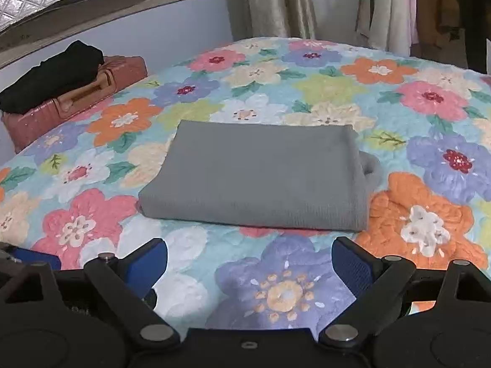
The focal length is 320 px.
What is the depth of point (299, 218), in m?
0.33
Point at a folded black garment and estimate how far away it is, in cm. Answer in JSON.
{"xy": [50, 76], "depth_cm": 67.3}
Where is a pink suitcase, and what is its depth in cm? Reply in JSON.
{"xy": [84, 95], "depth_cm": 70.6}
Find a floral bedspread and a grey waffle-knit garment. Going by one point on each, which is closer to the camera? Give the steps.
Floral bedspread: at (440, 133), depth: about 42.3 cm
Grey waffle-knit garment: at (260, 174), depth: about 38.0 cm
Comparison: 38.0 < 42.3
Closer: grey waffle-knit garment
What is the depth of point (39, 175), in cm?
48.1
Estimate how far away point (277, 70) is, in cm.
69.9
